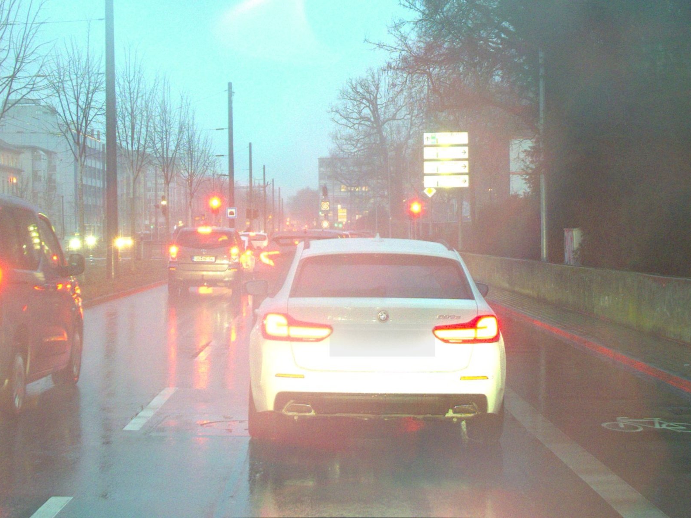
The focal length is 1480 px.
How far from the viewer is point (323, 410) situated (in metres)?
9.75

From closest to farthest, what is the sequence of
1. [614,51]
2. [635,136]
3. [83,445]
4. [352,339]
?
[352,339] → [83,445] → [635,136] → [614,51]

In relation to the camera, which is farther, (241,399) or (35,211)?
(35,211)

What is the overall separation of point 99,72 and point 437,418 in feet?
93.4

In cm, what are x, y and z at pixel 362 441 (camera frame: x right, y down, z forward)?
(12, 120, 978)

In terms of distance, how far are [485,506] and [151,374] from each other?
93.0 inches

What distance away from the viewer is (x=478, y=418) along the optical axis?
9803mm

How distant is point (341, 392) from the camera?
974 cm

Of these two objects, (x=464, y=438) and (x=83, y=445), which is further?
(x=83, y=445)

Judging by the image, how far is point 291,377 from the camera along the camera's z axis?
9841mm

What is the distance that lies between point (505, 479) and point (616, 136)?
2047cm

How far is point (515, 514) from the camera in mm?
9750

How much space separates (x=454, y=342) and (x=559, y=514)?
129 cm

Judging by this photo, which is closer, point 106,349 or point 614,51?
point 106,349

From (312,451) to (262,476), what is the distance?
37cm

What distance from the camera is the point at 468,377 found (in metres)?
9.81

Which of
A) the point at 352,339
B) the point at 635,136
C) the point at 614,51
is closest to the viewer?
the point at 352,339

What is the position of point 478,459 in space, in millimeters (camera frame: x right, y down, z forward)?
(874, 1315, 9755)

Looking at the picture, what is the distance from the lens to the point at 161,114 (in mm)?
47471

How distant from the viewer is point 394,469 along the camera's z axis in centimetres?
968

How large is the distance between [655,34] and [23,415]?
2168cm

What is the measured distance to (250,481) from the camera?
976 centimetres

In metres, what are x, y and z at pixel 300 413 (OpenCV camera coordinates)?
(-0.29, 1.01, 9.76)
